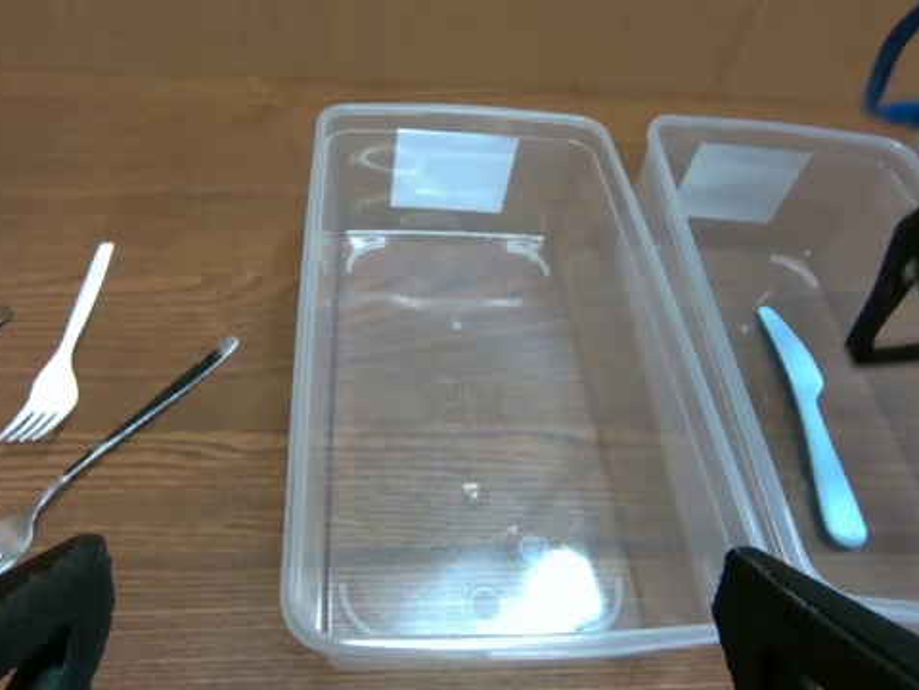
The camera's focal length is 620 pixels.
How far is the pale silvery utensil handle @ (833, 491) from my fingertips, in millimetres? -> 355 millimetres
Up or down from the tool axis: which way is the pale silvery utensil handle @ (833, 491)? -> down
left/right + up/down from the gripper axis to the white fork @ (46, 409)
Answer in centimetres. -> 21.0 centimetres left, then 11.4 centimetres down
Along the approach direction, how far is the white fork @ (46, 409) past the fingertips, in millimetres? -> 228 millimetres
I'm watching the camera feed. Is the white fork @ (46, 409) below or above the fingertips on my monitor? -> above
